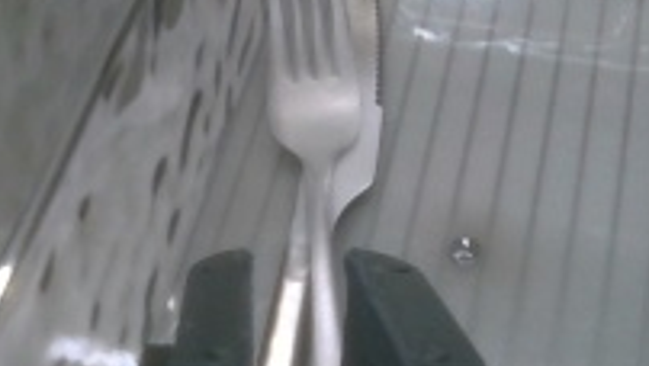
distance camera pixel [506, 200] 20.0 cm.
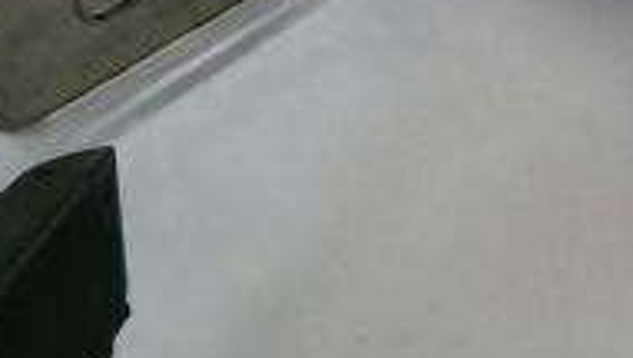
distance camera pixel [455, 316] 22.5 cm.
